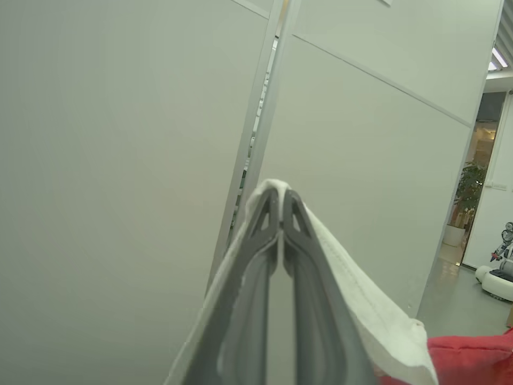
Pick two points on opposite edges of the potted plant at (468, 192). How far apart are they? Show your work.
Actual size ≈ 141.7 cm
Edge pixels: (453, 245), (477, 163)
Size in pixels = √((477 − 453)² + (245 − 163)²) = 85 px
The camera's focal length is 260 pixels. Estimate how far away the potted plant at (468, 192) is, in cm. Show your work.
Distance from the camera = focal length × actual size / size in pixels = 260 × 141.7 / 85 = 433.4 cm
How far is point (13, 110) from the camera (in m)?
0.497
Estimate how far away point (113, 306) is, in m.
0.652
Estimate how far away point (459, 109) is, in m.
1.119
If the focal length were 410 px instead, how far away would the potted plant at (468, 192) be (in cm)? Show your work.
Distance from the camera = focal length × actual size / size in pixels = 410 × 141.7 / 85 = 683.5 cm
